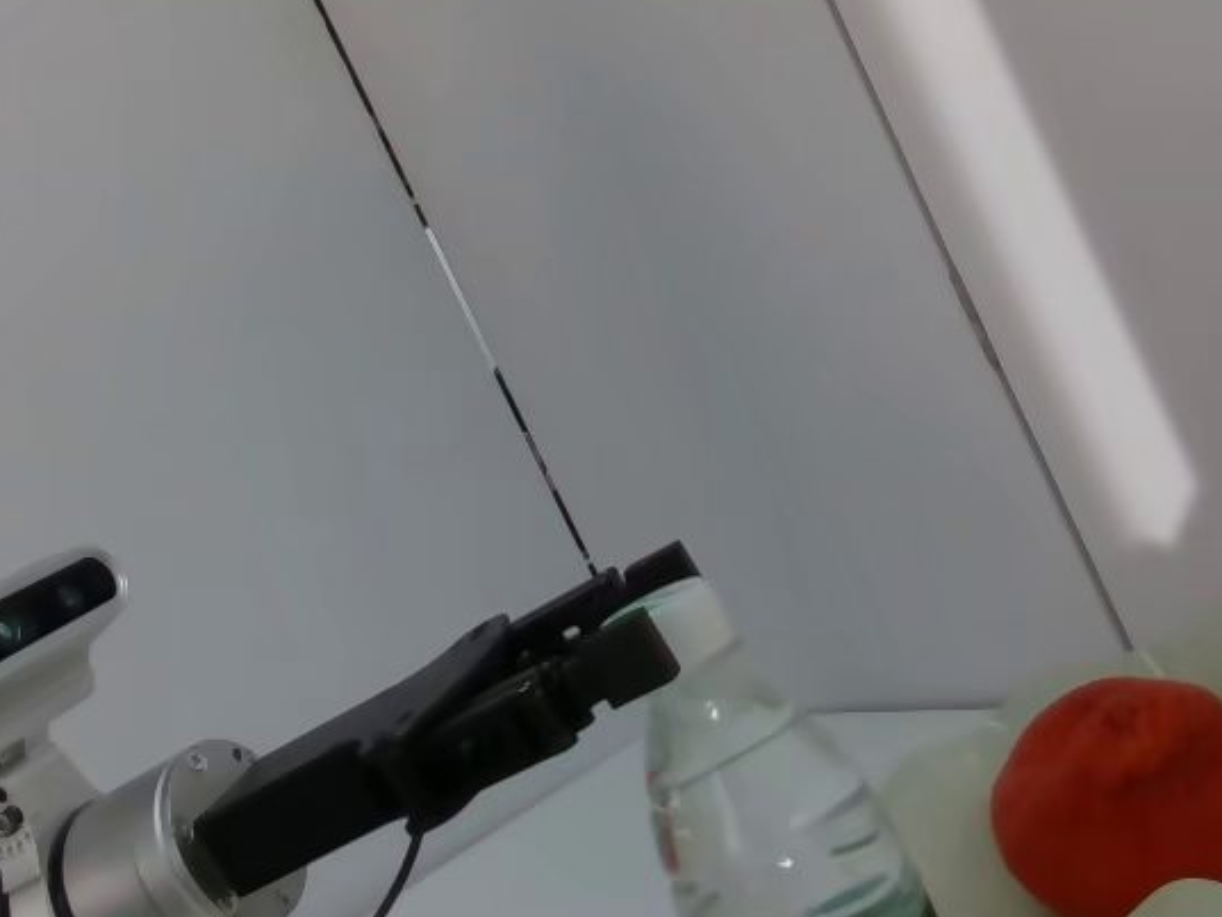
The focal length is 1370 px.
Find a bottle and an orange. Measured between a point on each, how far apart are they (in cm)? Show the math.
Bottle: pixel (786, 847), depth ≈ 33.6 cm
Orange: pixel (1127, 799), depth ≈ 43.6 cm
Gap in the image plane ≈ 12.4 cm
Depth gap = 43.6 − 33.6 = 10.0 cm
Distance = √(gap in the image plane² + depth gap²) = √(12.4² + 10.0²) = 15.9 cm
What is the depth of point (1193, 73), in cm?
50.9
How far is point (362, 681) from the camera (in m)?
0.92
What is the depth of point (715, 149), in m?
0.73
